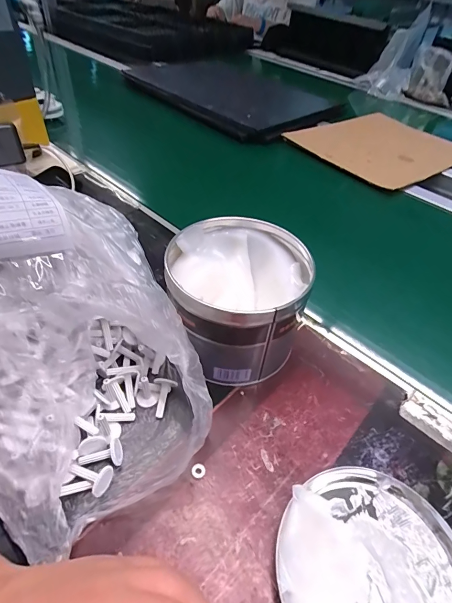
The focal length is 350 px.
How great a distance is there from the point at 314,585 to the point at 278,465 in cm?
8.0

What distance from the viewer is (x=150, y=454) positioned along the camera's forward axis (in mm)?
282

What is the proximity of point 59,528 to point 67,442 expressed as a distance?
0.179 ft

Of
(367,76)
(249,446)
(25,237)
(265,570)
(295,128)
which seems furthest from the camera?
(367,76)

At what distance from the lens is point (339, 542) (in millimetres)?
231

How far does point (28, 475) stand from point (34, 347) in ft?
0.31

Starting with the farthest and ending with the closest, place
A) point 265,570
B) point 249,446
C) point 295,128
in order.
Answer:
point 295,128, point 249,446, point 265,570

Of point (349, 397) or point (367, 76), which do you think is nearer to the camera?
point (349, 397)

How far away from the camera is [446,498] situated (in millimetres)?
277

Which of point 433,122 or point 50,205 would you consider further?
point 433,122

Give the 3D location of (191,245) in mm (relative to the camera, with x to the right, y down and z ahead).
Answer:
(-33, -54, 339)

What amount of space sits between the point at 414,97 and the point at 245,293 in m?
1.10

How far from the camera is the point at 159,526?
252mm

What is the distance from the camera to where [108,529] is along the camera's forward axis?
253 millimetres

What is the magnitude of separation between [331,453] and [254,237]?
20.7cm

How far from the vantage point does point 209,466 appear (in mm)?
279

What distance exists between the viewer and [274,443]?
11.68 inches

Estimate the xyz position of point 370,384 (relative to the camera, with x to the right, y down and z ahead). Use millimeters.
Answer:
(141, 81, 344)

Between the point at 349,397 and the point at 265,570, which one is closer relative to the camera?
the point at 265,570

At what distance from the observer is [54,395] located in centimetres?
27.9

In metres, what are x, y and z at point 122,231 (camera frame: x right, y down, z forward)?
(-0.102, -0.069, 0.347)

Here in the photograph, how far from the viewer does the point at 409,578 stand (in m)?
0.24

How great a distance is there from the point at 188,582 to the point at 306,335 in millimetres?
249
